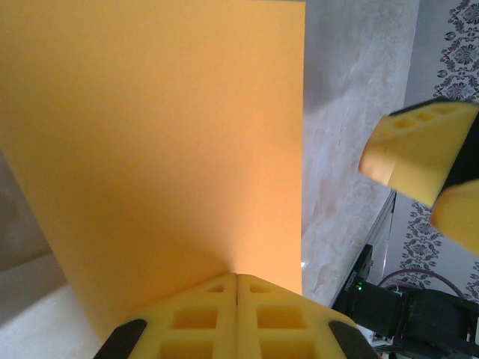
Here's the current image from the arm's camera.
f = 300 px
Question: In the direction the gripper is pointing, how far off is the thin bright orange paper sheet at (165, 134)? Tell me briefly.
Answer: About 1.9 centimeters, forward only.

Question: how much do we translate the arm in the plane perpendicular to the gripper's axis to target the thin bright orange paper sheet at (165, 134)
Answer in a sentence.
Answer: That's 2.2 centimeters left and 4.5 centimeters up.

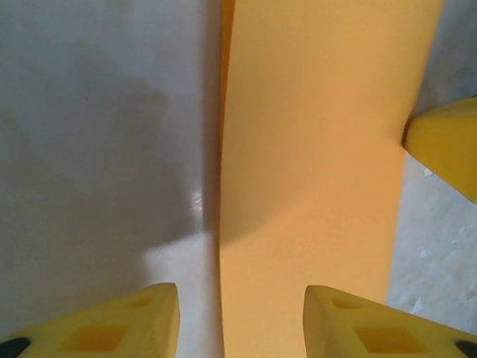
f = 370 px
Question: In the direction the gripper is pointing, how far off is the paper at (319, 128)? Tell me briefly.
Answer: About 4.5 centimeters, forward only.

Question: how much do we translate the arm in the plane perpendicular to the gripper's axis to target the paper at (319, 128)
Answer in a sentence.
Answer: That's 2.5 centimeters right and 3.1 centimeters up.

